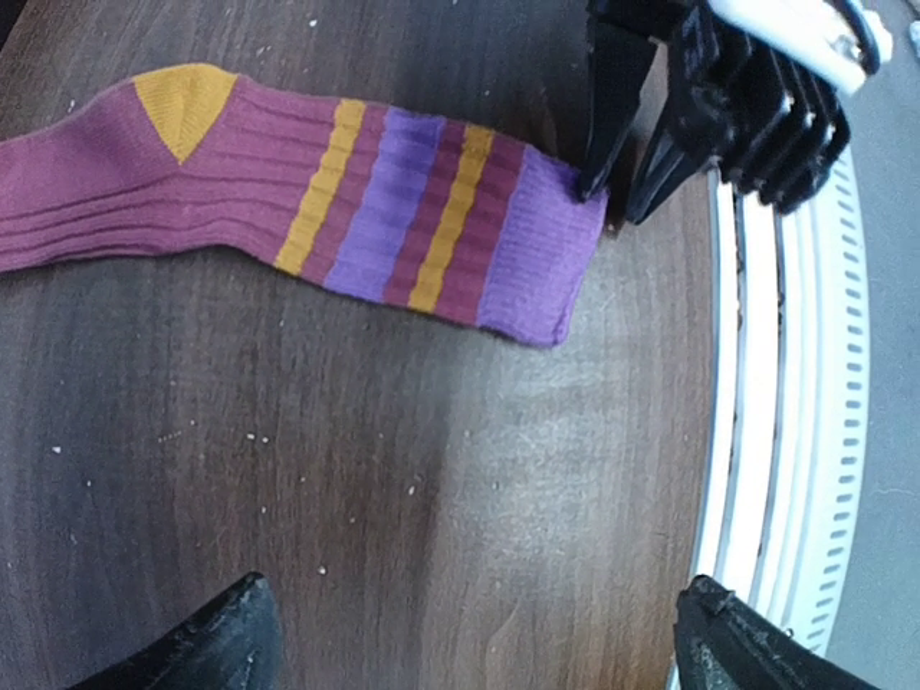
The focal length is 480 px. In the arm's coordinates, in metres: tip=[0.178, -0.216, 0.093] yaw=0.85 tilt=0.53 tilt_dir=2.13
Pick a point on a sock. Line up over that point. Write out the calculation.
Sock: pixel (439, 216)
Going straight down, the gripper lands at: (439, 514)
Error right in the image ≈ -0.002 m
Error up in the image ≈ 0.116 m
Image right, in the arm's axes = (cos(yaw), sin(yaw)) = (cos(0.85), sin(0.85)) = (0.660, 0.751)
Image up, in the arm's axes = (-sin(yaw), cos(yaw)) = (-0.751, 0.660)
Move = error right × image right + error up × image up = -0.002 × (0.660, 0.751) + 0.116 × (-0.751, 0.660) = (-0.088, 0.075) m
Goal = tip + move = (0.178, -0.216) + (-0.088, 0.075) = (0.090, -0.141) m
Distance to move = √((-0.088)² + 0.075²) = 0.116 m
Lined up already (within 0.02 m)? 0.116 ≥ 0.02, so no
